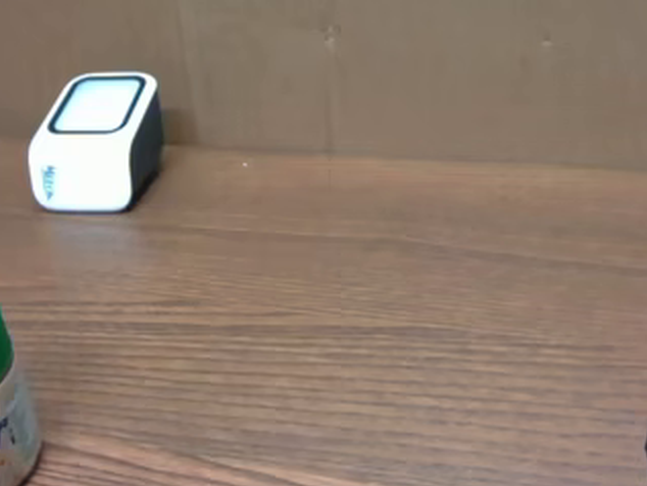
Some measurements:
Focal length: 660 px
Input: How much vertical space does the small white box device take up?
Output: 87 millimeters.
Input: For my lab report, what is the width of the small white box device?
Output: 111 millimeters.
